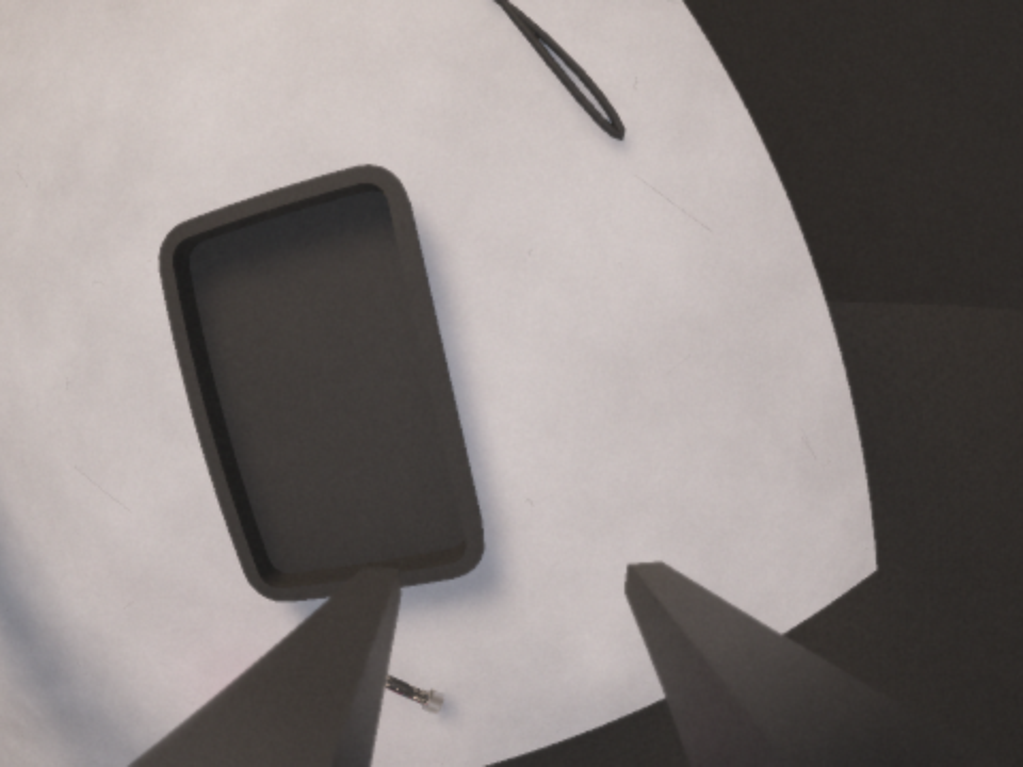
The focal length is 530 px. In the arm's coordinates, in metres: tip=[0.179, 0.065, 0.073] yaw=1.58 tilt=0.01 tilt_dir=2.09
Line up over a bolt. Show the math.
Bolt: at (416, 693)
Going straight down, the gripper lands at: (497, 483)
Error right in the image: about -0.029 m
Error up in the image: about -0.084 m
Image right, in the arm's axes = (cos(yaw), sin(yaw)) = (cos(1.58), sin(1.58)) = (-0.009, 1.000)
Image up, in the arm's axes = (-sin(yaw), cos(yaw)) = (-1.000, -0.009)
Move = error right * image right + error up * image up = -0.029 * (-0.009, 1.000) + (-0.084) * (-1.000, -0.009) = (0.084, -0.028) m
Goal = tip + move = (0.179, 0.065) + (0.084, -0.028) = (0.263, 0.037) m
Distance to move = sqrt(0.084^2 + (-0.028)^2) = 0.089 m
Already lined up (within 0.02 m)? 0.089 >= 0.02, so no
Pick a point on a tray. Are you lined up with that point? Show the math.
Tray: at (322, 386)
Going straight down, the gripper lands at: (497, 483)
Error right in the image: about -0.055 m
Error up in the image: about 0.034 m
Image right, in the arm's axes = (cos(yaw), sin(yaw)) = (cos(1.58), sin(1.58)) = (-0.009, 1.000)
Image up, in the arm's axes = (-sin(yaw), cos(yaw)) = (-1.000, -0.009)
Move = error right * image right + error up * image up = -0.055 * (-0.009, 1.000) + 0.034 * (-1.000, -0.009) = (-0.034, -0.055) m
Goal = tip + move = (0.179, 0.065) + (-0.034, -0.055) = (0.145, 0.010) m
Distance to move = sqrt((-0.034)^2 + (-0.055)^2) = 0.065 m
Lined up (within 0.02 m)? 0.065 >= 0.02, so no
